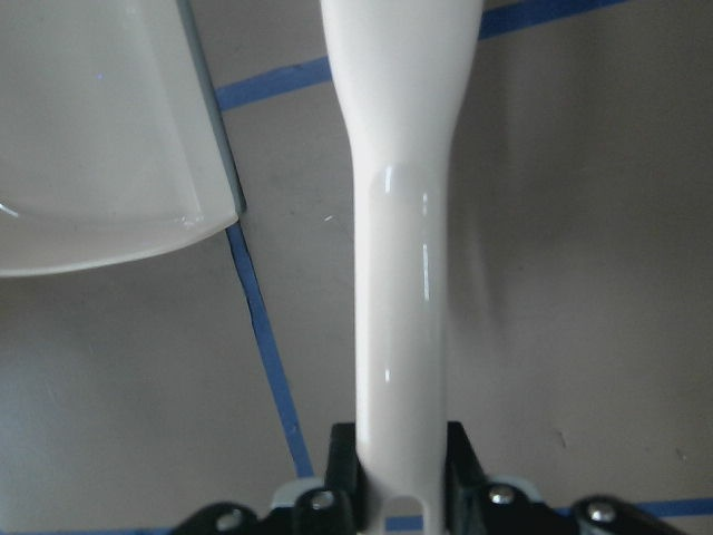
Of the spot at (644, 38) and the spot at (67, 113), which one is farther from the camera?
I'd go with the spot at (67, 113).
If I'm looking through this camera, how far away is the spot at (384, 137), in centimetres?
Looks like 12.0 cm.
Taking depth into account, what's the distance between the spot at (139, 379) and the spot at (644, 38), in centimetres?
approx 29.4 cm
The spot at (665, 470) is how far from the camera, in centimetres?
That's 24.8 cm.
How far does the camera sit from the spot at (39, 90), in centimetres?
It's roughly 24.6 cm from the lens.
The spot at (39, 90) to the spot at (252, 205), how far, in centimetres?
approx 11.6 cm
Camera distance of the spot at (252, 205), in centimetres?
Depth: 24.8 cm.
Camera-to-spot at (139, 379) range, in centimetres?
Roughly 29.1 cm from the viewpoint.
